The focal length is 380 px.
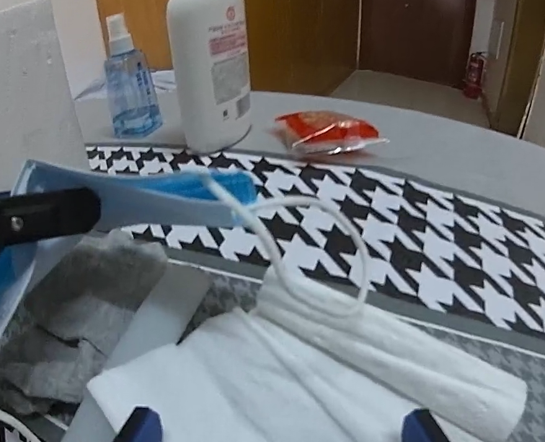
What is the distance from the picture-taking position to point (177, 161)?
0.301 m

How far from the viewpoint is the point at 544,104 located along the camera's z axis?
134.5 cm

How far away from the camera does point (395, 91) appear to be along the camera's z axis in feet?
9.662

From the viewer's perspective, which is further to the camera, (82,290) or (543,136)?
(543,136)

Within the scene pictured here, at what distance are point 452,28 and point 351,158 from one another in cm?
354.2

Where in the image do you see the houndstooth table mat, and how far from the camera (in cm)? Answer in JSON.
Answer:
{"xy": [436, 262], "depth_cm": 19.2}

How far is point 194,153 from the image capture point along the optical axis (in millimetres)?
309

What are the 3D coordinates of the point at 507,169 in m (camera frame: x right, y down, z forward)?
(0.201, -0.056, 0.286)

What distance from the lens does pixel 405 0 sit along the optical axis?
9.635 ft

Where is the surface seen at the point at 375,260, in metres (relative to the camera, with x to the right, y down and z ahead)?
(0.054, 0.020, 0.193)

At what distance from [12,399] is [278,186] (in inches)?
7.94

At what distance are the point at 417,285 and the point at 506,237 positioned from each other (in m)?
0.086

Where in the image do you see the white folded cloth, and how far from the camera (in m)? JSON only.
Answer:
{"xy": [305, 429], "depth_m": 0.116}

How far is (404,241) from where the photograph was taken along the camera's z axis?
0.674ft

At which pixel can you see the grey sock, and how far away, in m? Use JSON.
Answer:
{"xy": [82, 337], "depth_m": 0.146}

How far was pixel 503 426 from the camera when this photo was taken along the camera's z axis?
0.335 ft

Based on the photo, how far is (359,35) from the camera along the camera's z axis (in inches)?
130.41

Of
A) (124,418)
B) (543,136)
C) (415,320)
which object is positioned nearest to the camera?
(124,418)

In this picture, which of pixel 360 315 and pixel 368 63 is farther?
pixel 368 63

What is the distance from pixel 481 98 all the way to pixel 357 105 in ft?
10.659
